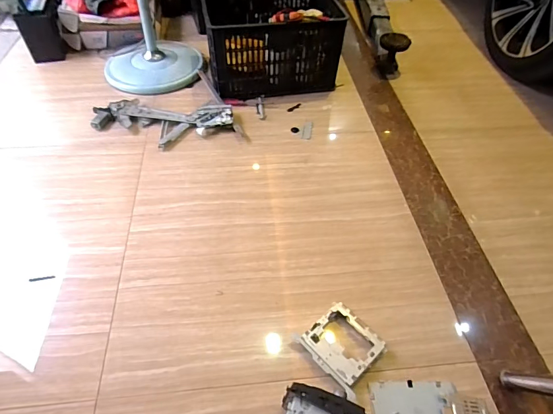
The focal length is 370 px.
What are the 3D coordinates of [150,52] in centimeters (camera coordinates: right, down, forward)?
(-52.4, -64.5, 155.2)

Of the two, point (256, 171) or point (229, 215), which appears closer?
point (229, 215)

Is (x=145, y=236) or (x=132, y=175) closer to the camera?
(x=145, y=236)

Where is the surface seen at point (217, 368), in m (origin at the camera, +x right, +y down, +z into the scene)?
(-0.127, 0.347, 0.800)

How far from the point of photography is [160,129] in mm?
1314

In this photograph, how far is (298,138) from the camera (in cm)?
129.2

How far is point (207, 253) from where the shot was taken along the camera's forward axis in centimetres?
98.4

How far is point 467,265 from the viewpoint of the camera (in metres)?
0.98

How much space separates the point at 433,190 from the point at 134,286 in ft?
2.94

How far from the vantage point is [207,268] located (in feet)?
3.13

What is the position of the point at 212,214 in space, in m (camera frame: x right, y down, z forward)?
(-0.184, 0.022, 1.073)

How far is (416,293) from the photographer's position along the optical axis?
3.047 feet

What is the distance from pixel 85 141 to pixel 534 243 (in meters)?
1.43

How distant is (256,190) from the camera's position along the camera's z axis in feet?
3.72

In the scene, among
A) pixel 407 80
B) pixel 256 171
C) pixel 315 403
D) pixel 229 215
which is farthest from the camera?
pixel 407 80

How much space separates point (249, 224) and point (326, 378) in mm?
451

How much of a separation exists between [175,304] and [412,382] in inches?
21.98

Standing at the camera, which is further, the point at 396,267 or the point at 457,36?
the point at 457,36

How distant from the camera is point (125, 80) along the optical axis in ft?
4.97

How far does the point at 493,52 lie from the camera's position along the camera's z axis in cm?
160.2

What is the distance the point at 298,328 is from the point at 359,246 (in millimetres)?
295

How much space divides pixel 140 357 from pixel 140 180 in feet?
1.83

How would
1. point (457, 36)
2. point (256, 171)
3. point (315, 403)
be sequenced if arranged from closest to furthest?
point (315, 403)
point (256, 171)
point (457, 36)
